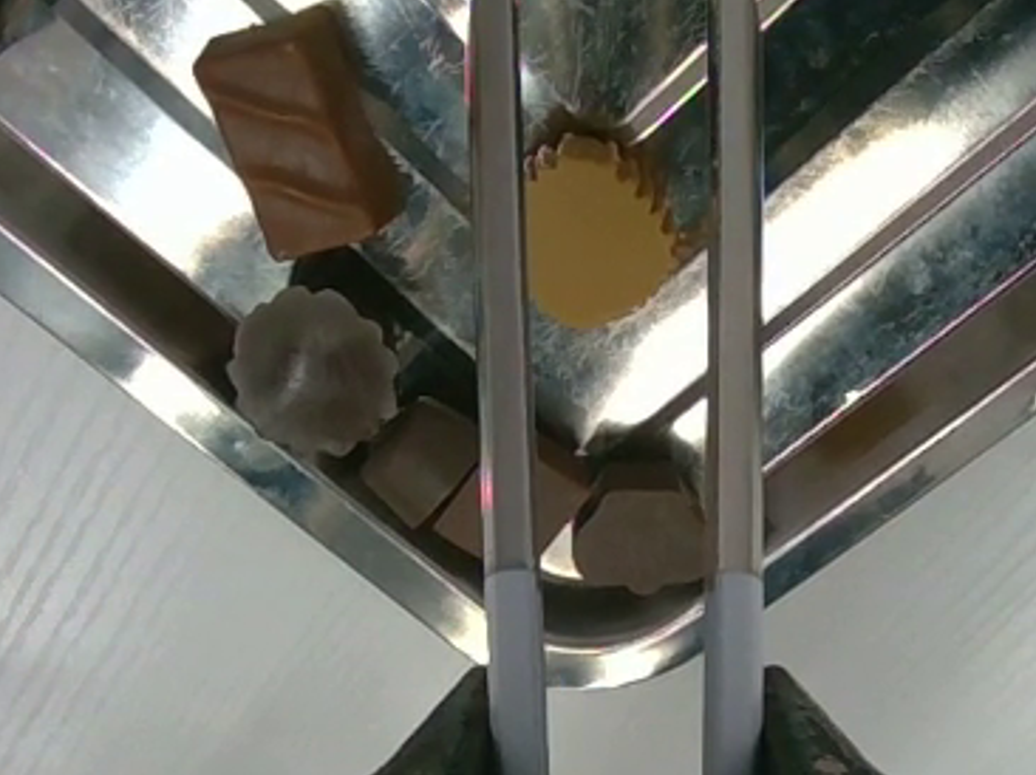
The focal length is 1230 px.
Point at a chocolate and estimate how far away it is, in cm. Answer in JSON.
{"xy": [273, 72], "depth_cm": 18.3}
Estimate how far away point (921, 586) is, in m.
0.258
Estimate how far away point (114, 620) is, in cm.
25.8
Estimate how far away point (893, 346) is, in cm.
22.7
